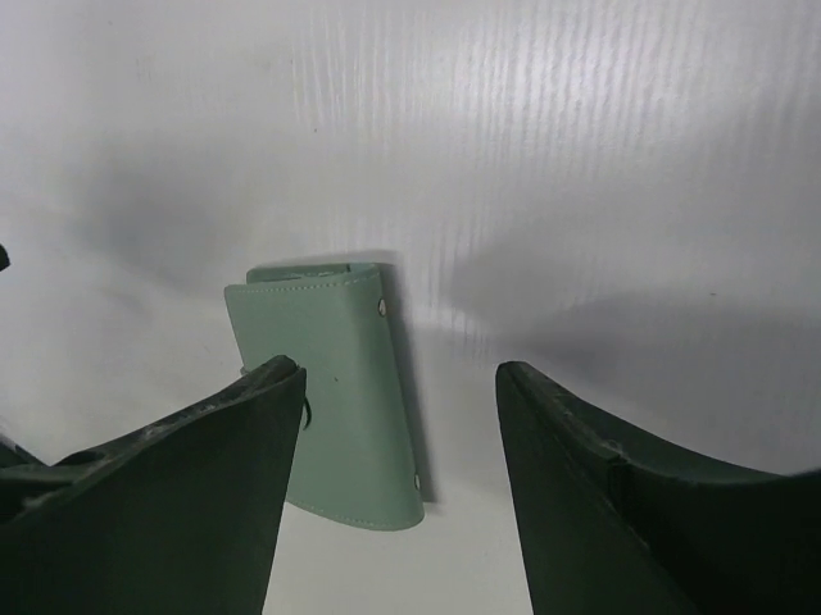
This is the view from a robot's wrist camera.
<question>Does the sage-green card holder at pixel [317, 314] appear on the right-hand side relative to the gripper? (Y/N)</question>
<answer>N.</answer>
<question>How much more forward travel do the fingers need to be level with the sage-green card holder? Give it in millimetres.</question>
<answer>Close to 38 mm.</answer>
